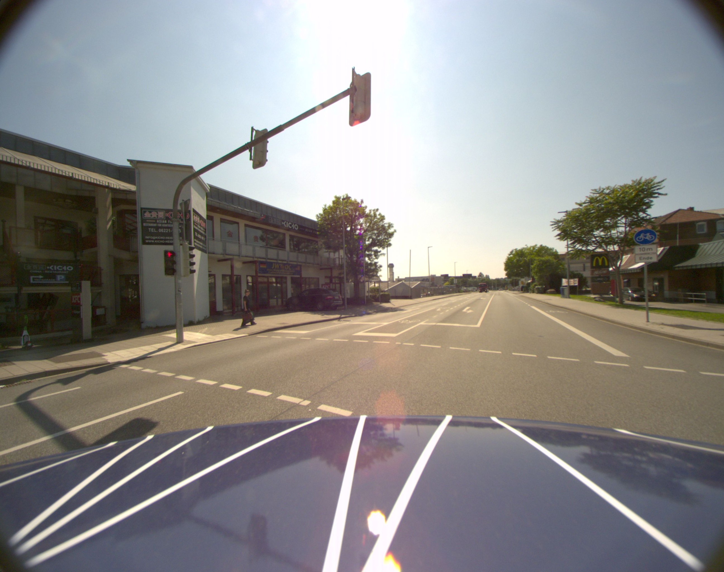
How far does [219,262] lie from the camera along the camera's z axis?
17.5m

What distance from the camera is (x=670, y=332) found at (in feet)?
26.0

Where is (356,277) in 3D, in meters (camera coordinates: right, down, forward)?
(-0.68, -1.16, 26.57)

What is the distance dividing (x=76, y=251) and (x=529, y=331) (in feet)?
71.6

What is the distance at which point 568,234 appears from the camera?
757 inches

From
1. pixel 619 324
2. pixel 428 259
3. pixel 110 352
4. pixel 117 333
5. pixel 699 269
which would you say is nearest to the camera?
pixel 110 352

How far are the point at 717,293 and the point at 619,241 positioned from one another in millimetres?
12927

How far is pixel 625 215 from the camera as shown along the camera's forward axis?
1915 centimetres

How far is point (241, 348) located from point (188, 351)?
62.9 inches

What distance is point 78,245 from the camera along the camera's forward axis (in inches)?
521

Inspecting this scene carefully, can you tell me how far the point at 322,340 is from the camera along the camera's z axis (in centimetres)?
877

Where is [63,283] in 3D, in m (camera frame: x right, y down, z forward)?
(-12.29, -0.21, 10.42)

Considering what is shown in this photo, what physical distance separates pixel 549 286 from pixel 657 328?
47466 mm

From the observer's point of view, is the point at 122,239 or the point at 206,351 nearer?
the point at 206,351

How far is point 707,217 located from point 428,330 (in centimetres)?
7101

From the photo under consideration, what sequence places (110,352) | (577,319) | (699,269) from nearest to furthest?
(110,352)
(577,319)
(699,269)

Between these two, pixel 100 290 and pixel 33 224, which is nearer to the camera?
pixel 100 290

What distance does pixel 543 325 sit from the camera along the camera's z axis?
10.2m

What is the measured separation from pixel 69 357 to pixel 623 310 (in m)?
23.6

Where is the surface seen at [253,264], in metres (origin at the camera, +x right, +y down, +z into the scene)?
(-8.65, -1.89, 20.04)

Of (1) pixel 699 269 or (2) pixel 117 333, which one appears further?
(1) pixel 699 269

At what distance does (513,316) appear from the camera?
13.5 metres

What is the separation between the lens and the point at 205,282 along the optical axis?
14542 mm
